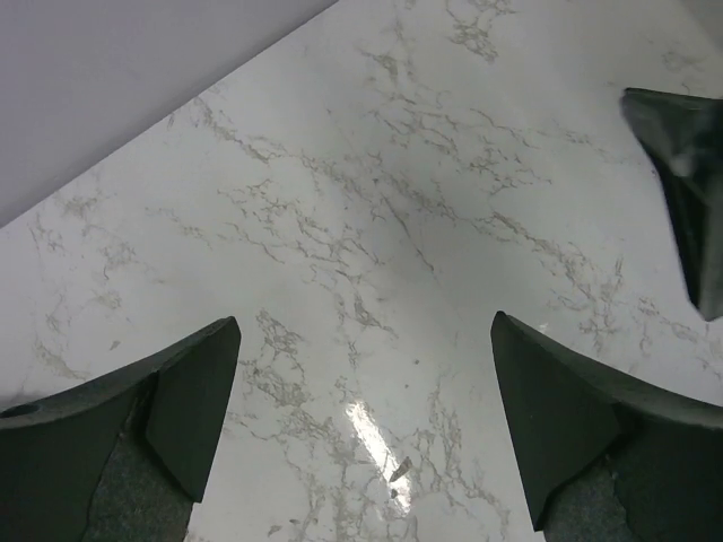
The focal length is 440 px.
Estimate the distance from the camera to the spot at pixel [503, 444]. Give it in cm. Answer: 37.0 centimeters
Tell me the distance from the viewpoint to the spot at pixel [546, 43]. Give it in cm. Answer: 39.6 centimeters
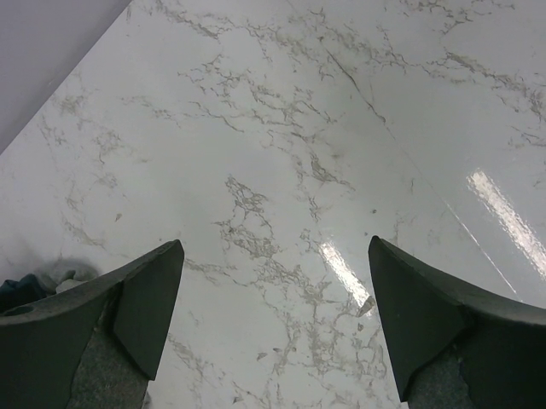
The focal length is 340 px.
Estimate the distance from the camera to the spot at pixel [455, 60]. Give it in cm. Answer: 27.7 centimeters
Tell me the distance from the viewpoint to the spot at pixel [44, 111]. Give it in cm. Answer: 40.9 centimeters
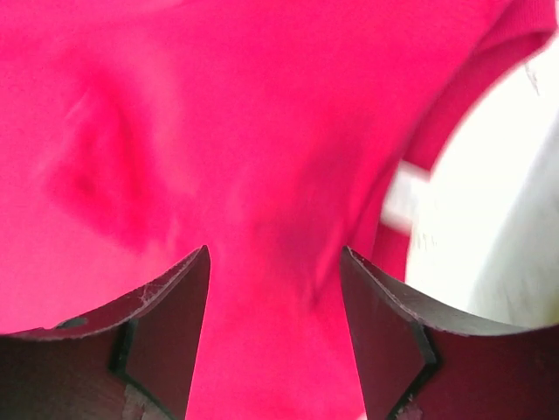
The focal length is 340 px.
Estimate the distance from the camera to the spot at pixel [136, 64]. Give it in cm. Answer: 16.9 centimeters
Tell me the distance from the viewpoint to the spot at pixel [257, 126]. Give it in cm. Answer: 17.4 centimeters
